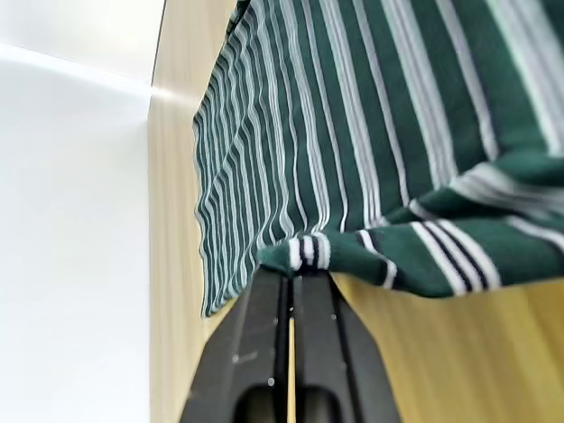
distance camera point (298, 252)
81 millimeters.

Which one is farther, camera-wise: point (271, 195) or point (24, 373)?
Point (24, 373).

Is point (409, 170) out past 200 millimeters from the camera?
No.

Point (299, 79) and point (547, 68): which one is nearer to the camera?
Point (547, 68).

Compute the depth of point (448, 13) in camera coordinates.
122 millimeters.

